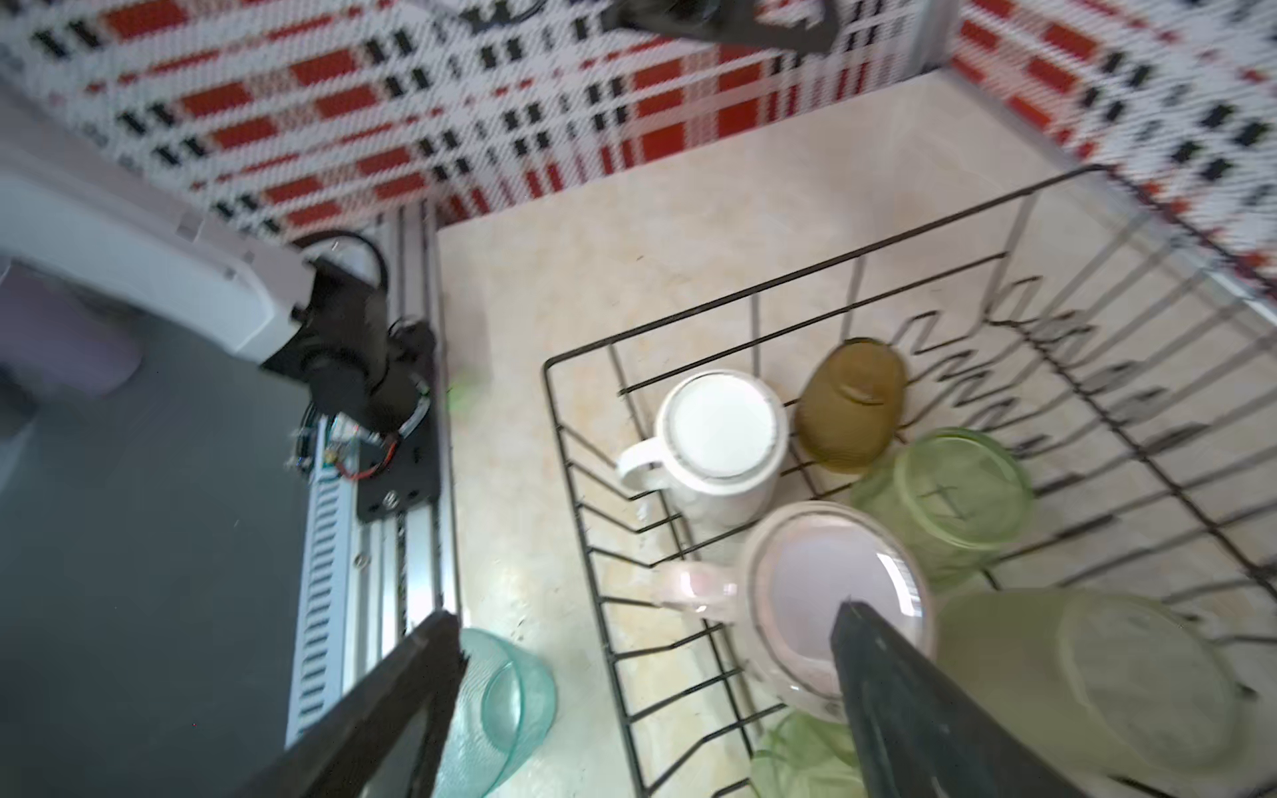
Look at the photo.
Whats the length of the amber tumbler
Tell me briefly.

Around 9.2 centimeters long.

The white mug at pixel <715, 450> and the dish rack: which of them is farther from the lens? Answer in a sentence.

The dish rack is farther.

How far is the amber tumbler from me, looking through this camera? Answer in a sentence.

The camera is 28.7 centimeters from the amber tumbler.

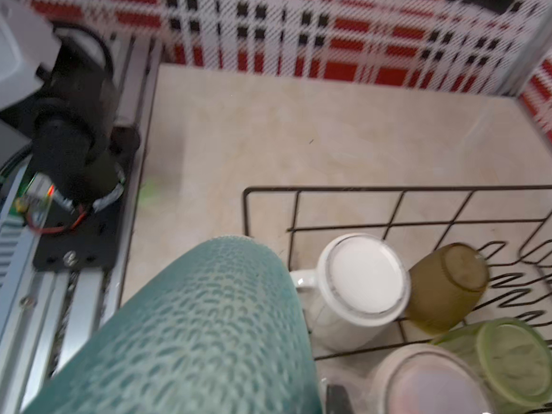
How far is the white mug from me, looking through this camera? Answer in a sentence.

The camera is 27.0 centimeters from the white mug.

